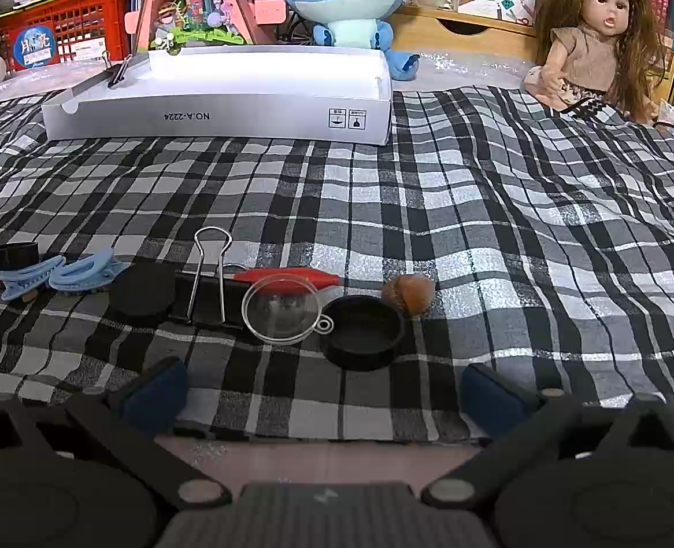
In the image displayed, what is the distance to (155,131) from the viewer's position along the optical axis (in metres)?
0.300

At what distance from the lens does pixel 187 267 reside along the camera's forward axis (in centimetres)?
19.5

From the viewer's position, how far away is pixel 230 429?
0.439 feet

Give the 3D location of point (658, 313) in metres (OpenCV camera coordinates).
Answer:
(0.163, 0.021, 0.174)

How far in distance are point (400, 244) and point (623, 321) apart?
12.0 cm

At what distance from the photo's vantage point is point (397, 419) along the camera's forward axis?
14.0 cm

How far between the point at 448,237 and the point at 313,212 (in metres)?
0.073

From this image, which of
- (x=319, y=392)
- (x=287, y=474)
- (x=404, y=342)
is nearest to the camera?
(x=287, y=474)

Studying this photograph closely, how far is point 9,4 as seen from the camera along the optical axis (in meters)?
0.450

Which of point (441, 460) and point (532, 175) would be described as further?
point (532, 175)

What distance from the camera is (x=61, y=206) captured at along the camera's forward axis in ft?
0.762

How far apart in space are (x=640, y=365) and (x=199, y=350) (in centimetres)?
18.9

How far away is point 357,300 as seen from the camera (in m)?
0.177

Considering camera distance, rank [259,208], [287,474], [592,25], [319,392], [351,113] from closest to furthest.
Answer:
1. [287,474]
2. [319,392]
3. [259,208]
4. [351,113]
5. [592,25]

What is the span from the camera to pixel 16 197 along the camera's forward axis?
240mm

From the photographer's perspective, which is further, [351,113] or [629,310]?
[351,113]

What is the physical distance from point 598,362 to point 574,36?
1.535ft

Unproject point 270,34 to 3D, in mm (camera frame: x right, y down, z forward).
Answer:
(-85, -312, 496)

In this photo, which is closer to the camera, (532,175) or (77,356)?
(77,356)

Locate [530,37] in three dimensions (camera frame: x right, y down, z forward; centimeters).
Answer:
(27.9, -33.5, 50.5)

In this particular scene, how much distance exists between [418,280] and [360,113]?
0.155 metres

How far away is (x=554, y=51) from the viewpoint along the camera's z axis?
0.444 meters

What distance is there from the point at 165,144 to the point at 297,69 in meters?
0.229
